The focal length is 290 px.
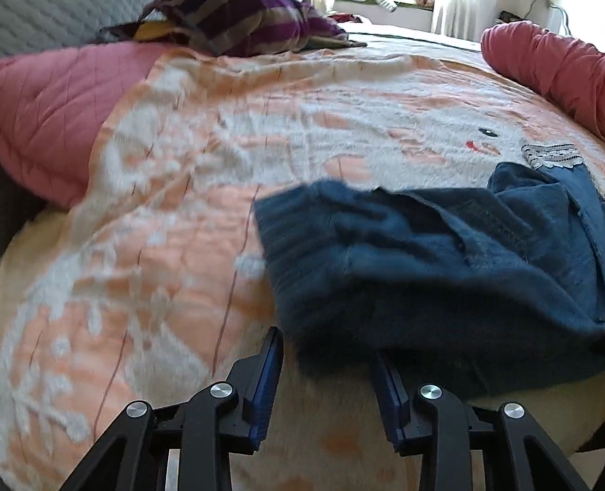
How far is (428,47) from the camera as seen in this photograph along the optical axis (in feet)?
2.844

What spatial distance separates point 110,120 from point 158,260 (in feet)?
0.747

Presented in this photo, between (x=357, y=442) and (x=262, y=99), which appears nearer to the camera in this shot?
(x=357, y=442)

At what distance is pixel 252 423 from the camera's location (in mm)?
65

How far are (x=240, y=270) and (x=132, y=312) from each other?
82 mm

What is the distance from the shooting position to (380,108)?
0.393 meters

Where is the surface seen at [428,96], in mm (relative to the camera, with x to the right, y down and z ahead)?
(223, -279, 438)

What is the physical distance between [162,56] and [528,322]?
0.591m

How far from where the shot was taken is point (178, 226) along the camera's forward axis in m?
0.220

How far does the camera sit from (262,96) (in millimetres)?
430

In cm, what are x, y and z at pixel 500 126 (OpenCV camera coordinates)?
(32.7, -21.0, 37.3)

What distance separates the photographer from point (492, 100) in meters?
0.466

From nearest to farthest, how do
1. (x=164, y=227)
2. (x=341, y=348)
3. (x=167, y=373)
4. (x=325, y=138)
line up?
(x=341, y=348) < (x=167, y=373) < (x=164, y=227) < (x=325, y=138)

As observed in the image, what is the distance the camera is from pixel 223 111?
39.8cm

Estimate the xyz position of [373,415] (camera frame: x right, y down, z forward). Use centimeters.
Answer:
(3.4, 8.4, 12.1)

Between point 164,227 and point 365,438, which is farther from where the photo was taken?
point 164,227

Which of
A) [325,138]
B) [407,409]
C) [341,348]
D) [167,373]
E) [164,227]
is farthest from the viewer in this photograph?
[325,138]

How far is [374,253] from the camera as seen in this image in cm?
11.1

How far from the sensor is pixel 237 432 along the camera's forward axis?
61 millimetres

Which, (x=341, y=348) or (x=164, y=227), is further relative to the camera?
(x=164, y=227)

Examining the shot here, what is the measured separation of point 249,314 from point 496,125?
0.484 metres

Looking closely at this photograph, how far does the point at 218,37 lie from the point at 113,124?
1.196 ft

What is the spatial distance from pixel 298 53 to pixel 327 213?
721 mm
